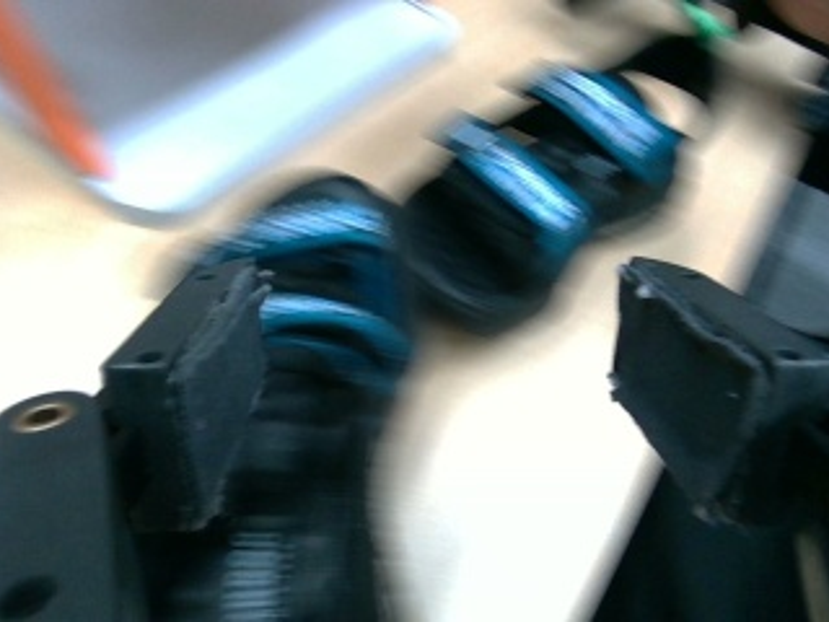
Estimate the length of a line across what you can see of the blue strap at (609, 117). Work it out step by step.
Physical span: about 6.7 cm
Edge pixels: (550, 70), (672, 166)
Span in pixels = sqrt((672 - 550)^2 + (166 - 70)^2) = 155 px
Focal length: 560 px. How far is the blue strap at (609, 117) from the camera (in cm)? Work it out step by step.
Depth = focal length * physical span / span in pixels = 560 * 6.7 / 155 = 24.2 cm
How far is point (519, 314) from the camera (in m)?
0.22
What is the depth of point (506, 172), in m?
0.21
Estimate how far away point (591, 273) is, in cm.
27.5
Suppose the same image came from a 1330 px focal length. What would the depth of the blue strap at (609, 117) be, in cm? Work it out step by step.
Depth = focal length * physical span / span in pixels = 1330 * 6.7 / 155 = 57.5 cm
